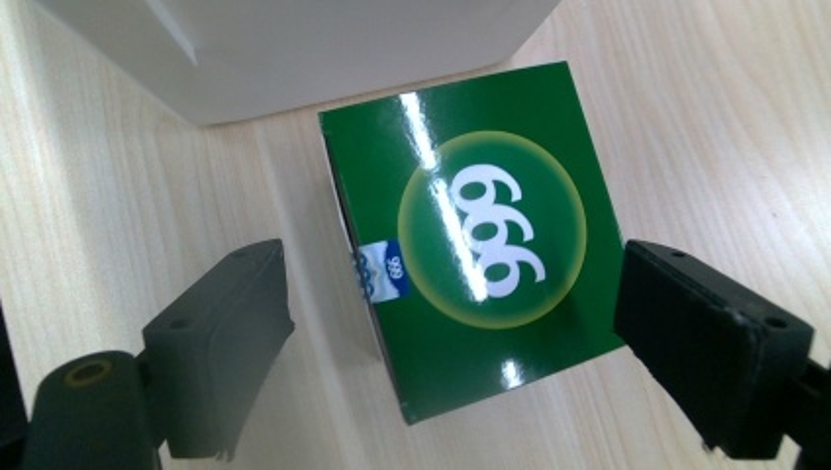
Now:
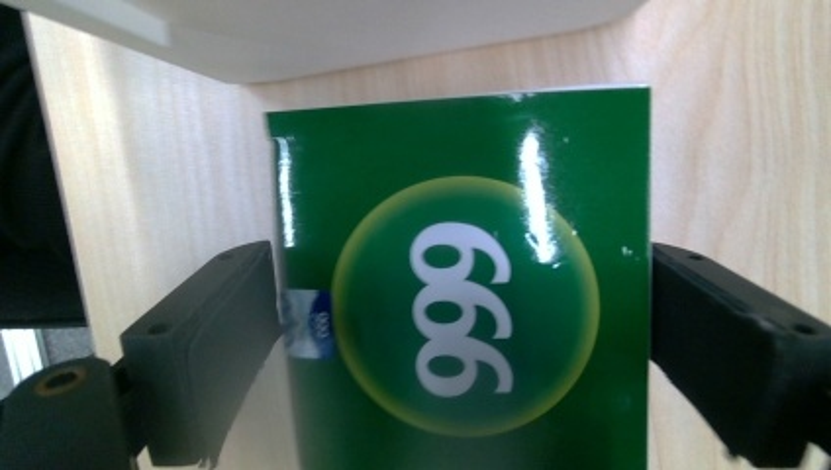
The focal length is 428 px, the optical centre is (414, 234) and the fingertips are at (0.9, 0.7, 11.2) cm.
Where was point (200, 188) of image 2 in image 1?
[164, 226]
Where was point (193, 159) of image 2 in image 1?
[153, 199]
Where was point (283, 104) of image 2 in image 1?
[245, 143]
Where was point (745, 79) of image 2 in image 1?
[589, 97]
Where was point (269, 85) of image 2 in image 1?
[230, 126]
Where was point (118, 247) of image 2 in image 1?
[64, 301]
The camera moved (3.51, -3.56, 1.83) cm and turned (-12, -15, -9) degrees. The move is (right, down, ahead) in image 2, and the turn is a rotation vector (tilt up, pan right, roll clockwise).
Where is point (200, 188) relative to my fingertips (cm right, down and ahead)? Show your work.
In image 1: (164, 226)
Lens distortion: small
Corrected for the turn = (164, 226) rotated by (12, 15, 9) degrees = (302, 112)
Disparity in x = 302 - 200 = 102 px
Pixels from centre = 302 - 414 = -112 px
Depth = (focal length * move right - pixels from centre * move ahead) / disparity = (428 * 3.51 - (-112) * 1.83) / 102 = (1502.28 - (-204.96)) / 102 = 1707.24 / 102 = 16.7 cm
Right of the camera = (x - centre x) * depth / focal length = (200 - 414) * 16.7 / 428 = -8.3 cm
Down from the camera = (y - centre y) * depth / focal length = (188 - 234) * 16.7 / 428 = -1.8 cm
Offset = (right, down, depth) - fingertips = (-8.3, -1.8, 16.7) - (0.9, 0.7, 11.2) = (-9.2, -2.5, 5.5) cm
Between the fingers? no
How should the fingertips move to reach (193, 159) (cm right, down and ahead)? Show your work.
In image 1: (153, 199)
Lens distortion: small
Corrected for the turn = (153, 199) rotated by (12, 15, 9) degrees = (295, 85)
Disparity in x = 295 - 193 = 102 px
Pixels from centre = 295 - 414 = -119 px
Depth = (focal length * move right - pixels from centre * move ahead) / disparity = (428 * 3.51 - (-119) * 1.83) / 102 = (1502.28 - (-217.77)) / 102 = 1720.05 / 102 = 16.9 cm
Right of the camera = (x - centre x) * depth / focal length = (193 - 414) * 16.9 / 428 = -8.7 cm
Down from the camera = (y - centre y) * depth / focal length = (159 - 234) * 16.9 / 428 = -3.0 cm
Offset = (right, down, depth) - fingertips = (-8.7, -3.0, 16.9) - (0.9, 0.7, 11.2) = (-9.6, -3.7, 5.7) cm
Between the fingers? no
